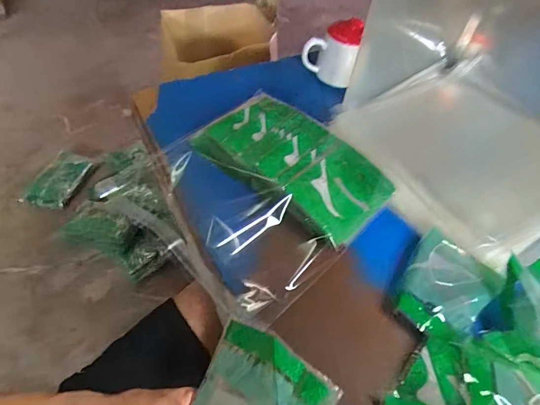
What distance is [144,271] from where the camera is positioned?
1234 mm

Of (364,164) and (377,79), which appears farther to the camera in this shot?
(377,79)

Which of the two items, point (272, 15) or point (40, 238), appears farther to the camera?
point (40, 238)

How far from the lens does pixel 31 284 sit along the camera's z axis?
1.226 m

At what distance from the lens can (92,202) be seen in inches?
53.22

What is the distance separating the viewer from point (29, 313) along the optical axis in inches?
45.27

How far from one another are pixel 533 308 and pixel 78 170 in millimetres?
1548

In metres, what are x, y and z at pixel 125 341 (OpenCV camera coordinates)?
(-0.199, 0.192, 0.514)

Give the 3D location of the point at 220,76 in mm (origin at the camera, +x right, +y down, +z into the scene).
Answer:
(-95, -244, 720)

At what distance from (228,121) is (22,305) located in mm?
1035

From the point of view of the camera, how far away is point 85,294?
120.2cm

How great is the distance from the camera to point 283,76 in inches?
28.41

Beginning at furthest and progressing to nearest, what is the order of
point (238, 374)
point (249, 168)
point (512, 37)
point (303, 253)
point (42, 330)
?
point (42, 330)
point (512, 37)
point (249, 168)
point (303, 253)
point (238, 374)

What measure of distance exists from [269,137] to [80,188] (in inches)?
44.54

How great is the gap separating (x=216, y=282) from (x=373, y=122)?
15.79 inches

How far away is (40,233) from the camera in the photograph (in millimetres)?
1314

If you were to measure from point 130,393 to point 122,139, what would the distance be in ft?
5.230

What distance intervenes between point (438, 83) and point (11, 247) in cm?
141.0

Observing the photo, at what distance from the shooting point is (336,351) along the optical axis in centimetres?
41.0

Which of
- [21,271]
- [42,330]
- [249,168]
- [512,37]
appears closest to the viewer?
[249,168]

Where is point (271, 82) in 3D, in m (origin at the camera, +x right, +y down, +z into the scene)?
(0.003, -0.231, 0.717)

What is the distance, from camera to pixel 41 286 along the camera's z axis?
3.992 feet
